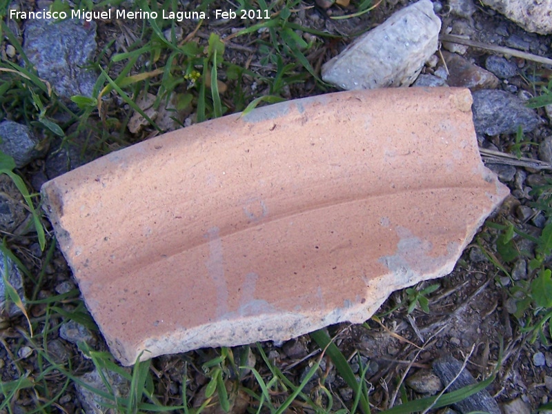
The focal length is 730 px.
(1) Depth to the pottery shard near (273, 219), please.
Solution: About 259 mm
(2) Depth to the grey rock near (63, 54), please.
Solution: About 298 mm
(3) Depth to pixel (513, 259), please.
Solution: About 292 mm
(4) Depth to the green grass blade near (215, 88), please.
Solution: About 283 mm
